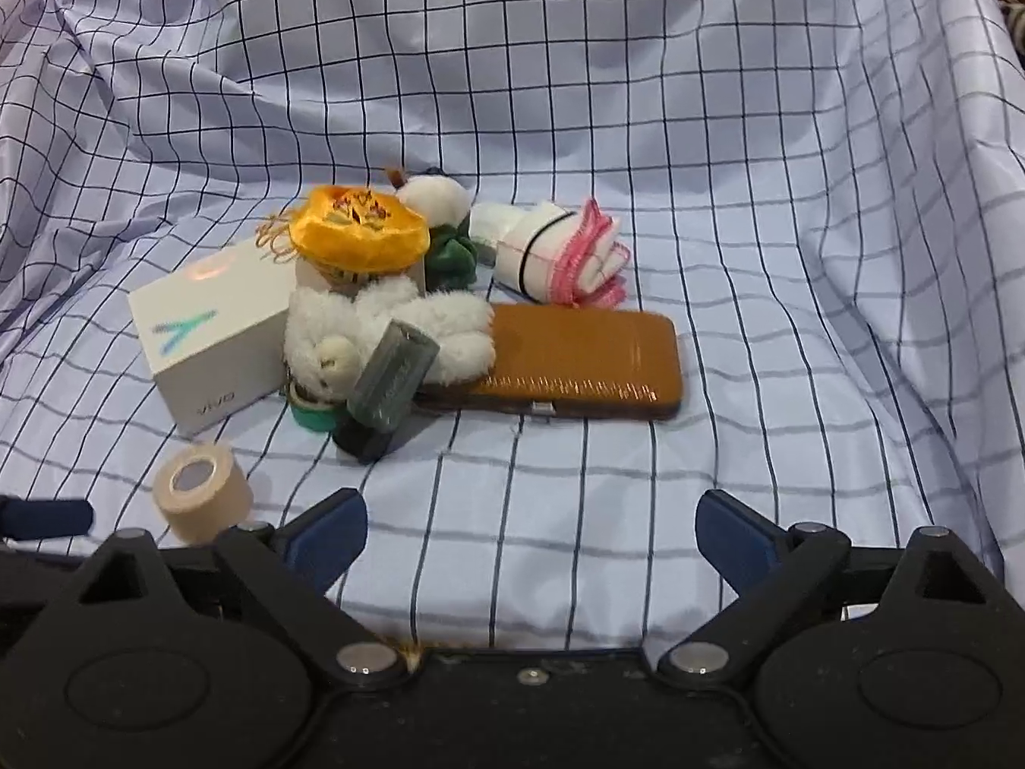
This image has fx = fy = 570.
Suppose the planner flips the frame vertically. Which side, right or left, holds the white plush bear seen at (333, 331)? -> left
If the white plush bear got shoved away from the black grid, would it move to the right from the camera's view? -> no
Imagine a barrier running down the right edge of the frame. Which would be nearer to it sideways, the black grid or the bottle seen at (376, 409)? -> the black grid
Measuring in pixels up from the bottom edge of the photo, is the black grid at a lesser height than the bottle seen at (376, 409)? -> no
If a depth cutoff kept only the closer of the black grid and the bottle seen at (376, 409), would the black grid be cut out? -> yes
If this photo were converted to a disparity image with closer points shown lighter, which would be lighter, the white plush bear or the black grid? -> the white plush bear
